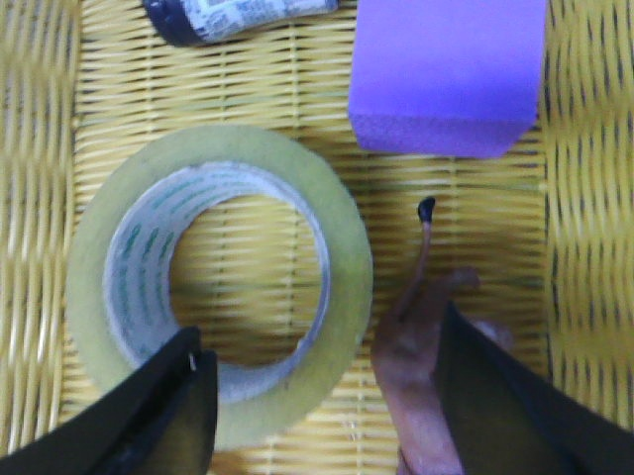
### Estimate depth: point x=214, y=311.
Approximately 0.23 metres.

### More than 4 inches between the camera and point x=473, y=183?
Yes.

